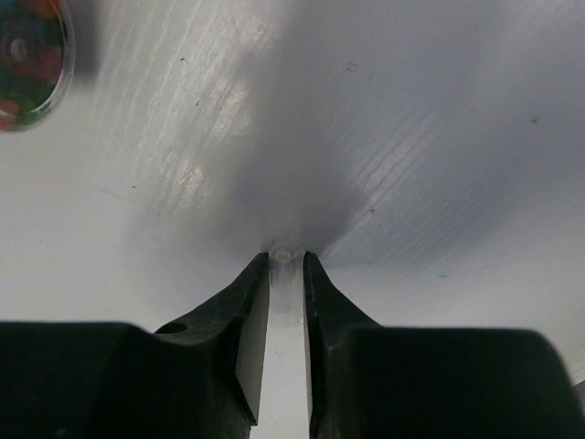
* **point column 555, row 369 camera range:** 3 centimetres.
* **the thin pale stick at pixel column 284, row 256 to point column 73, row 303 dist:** 10 centimetres.
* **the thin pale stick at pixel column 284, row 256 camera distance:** 14 centimetres.
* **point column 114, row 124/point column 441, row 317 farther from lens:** Point column 441, row 317.
